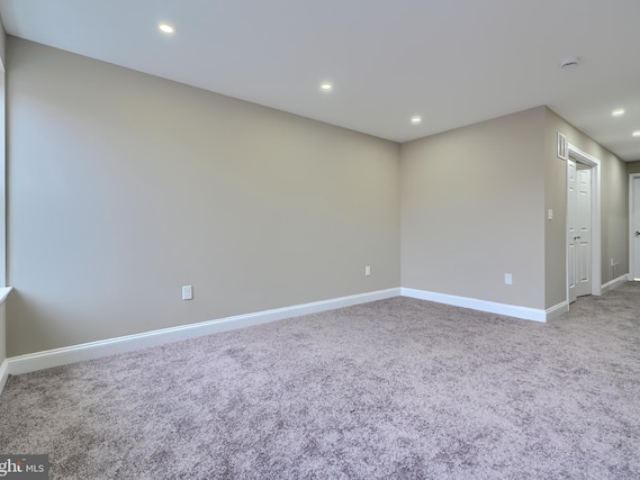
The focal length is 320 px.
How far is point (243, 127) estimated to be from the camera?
3334 millimetres

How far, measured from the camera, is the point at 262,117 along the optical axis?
11.4 ft

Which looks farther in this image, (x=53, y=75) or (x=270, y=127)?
(x=270, y=127)

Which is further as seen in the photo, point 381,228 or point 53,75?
point 381,228

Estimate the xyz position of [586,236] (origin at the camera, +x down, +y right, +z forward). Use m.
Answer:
(-0.05, 3.99, 4.64)

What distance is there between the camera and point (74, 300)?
2511mm

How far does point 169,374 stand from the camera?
2.26 metres

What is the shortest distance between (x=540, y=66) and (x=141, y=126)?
3363 mm

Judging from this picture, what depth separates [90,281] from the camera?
256 cm

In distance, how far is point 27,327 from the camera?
2360mm

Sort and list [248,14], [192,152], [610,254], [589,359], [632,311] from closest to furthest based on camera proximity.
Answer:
1. [248,14]
2. [589,359]
3. [192,152]
4. [632,311]
5. [610,254]

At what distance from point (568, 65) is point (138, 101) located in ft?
11.7

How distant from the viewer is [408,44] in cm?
229

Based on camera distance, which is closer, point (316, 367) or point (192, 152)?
point (316, 367)

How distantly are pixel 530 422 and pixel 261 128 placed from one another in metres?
3.30

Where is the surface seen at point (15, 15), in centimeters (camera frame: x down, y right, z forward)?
(-141, -191, 207)

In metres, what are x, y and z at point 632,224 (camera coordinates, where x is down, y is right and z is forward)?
(-0.30, 5.96, 5.88)

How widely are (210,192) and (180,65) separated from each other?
1083 mm

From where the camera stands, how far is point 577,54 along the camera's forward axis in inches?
93.8

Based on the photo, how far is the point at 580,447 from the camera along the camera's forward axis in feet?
4.66

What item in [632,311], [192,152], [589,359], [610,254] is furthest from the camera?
[610,254]

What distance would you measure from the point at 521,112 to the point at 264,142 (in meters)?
2.90

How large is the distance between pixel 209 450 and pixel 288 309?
2199mm
